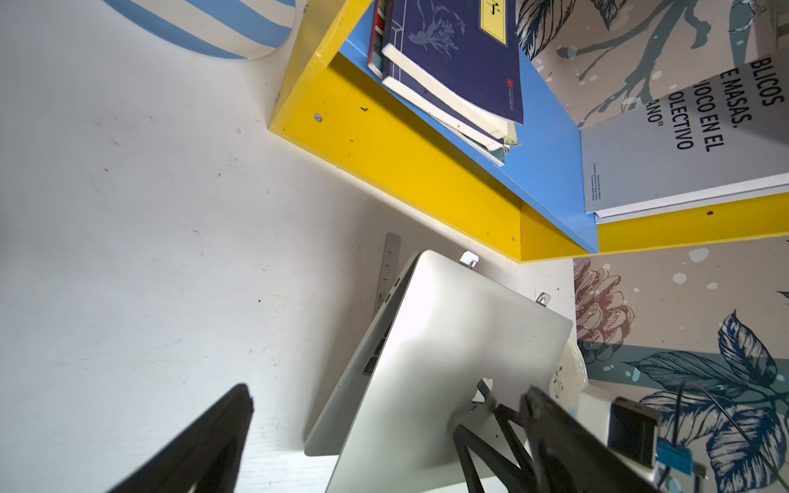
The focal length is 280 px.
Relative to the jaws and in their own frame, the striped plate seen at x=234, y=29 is 157 mm left, 140 mm up and 278 mm forward.
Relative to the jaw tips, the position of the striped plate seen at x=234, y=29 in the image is higher.
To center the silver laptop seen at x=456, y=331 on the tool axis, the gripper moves 62 mm right and 98 mm down.
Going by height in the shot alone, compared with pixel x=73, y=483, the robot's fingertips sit higher.
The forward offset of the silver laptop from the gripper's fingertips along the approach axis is 131 mm.
